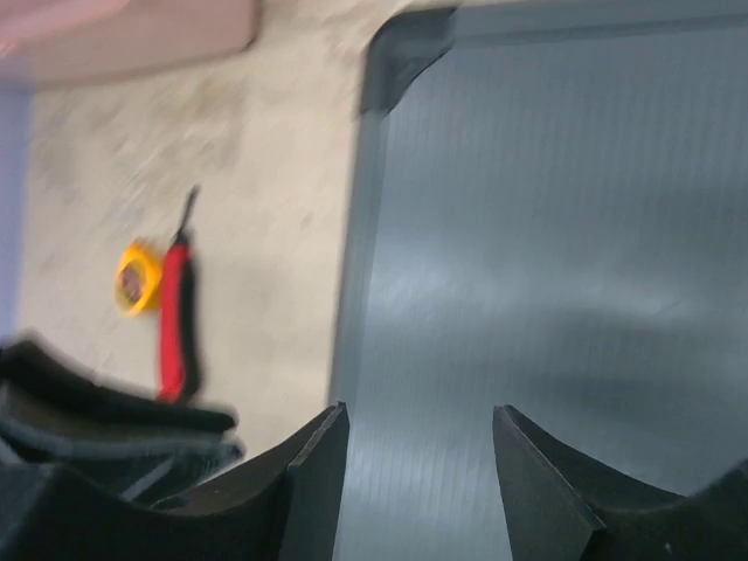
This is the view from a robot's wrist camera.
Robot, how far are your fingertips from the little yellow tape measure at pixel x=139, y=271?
42.1 cm, roughly.
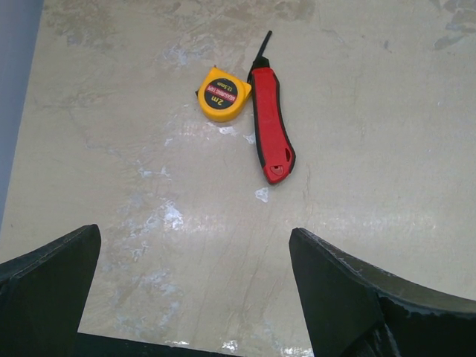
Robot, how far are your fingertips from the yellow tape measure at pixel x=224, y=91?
27.0 cm, roughly.
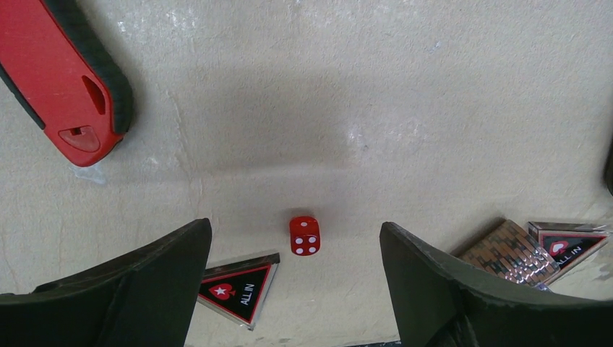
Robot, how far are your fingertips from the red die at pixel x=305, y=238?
3.7 cm, roughly.
